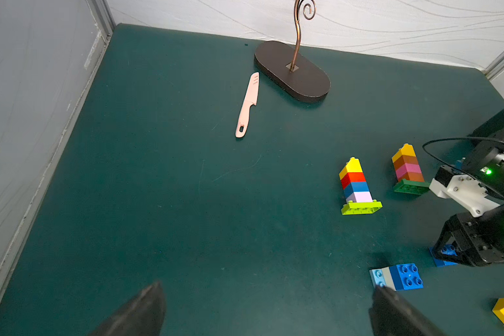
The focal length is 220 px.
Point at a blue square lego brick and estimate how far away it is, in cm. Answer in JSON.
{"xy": [405, 272], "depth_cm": 31.8}
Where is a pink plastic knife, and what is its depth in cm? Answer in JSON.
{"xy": [253, 84], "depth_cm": 51.6}
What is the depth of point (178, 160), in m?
0.40
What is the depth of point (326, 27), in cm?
59.5
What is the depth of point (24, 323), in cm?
26.6
